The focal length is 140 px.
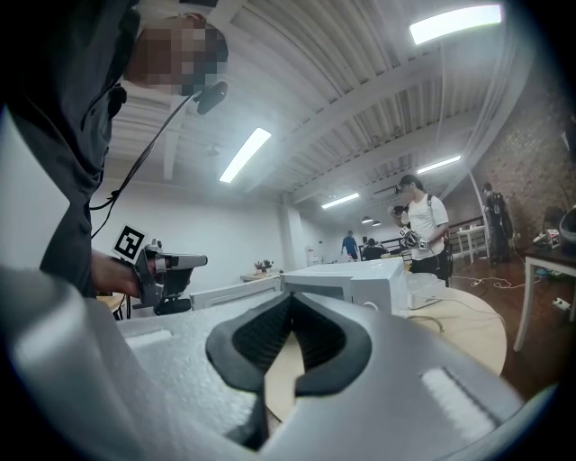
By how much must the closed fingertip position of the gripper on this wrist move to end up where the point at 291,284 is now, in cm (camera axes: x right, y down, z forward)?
(0.6, 18.9, 43.5)

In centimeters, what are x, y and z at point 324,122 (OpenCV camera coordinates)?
(44.6, -141.2, 154.7)

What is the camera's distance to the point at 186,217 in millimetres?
2205

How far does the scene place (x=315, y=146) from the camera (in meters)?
2.301

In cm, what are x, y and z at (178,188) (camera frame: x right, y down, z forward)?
(-216.7, -73.6, 214.0)

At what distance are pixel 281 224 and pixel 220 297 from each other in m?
3.563

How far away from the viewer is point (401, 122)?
1.662 metres

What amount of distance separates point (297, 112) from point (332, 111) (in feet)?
1.574

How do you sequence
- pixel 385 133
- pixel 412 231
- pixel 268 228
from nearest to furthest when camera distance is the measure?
1. pixel 412 231
2. pixel 385 133
3. pixel 268 228

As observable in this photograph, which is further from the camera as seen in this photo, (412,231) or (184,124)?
(184,124)

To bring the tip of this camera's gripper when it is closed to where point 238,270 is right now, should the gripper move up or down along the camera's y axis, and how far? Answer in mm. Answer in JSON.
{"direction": "down", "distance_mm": 893}

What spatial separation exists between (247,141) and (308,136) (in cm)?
90.4

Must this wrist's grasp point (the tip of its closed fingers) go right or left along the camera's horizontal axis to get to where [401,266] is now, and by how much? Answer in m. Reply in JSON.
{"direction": "right", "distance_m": 0.384}

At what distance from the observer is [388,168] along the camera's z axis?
3206mm

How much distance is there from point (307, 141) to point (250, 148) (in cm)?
87.6

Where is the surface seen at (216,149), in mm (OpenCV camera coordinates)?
(-931, -958, 1443)

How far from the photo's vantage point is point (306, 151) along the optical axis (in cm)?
241.9

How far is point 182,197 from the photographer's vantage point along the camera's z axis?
2177 mm

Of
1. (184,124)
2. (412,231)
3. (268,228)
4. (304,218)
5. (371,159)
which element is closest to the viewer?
(412,231)

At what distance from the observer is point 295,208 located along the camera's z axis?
4171 mm

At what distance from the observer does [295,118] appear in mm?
1676

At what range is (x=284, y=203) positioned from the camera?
3921 millimetres

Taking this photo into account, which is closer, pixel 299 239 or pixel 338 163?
pixel 338 163

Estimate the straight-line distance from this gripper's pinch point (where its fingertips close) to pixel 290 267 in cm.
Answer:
380.4

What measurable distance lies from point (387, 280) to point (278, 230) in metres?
3.598

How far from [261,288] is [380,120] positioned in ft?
9.285

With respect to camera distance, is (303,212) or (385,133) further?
(303,212)
